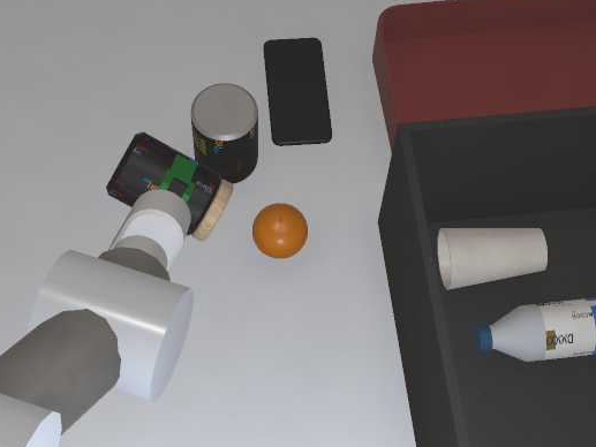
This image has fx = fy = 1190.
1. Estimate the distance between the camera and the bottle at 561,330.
~1.25 meters
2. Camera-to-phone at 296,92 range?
~1.44 meters
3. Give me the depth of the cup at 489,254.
~1.29 meters
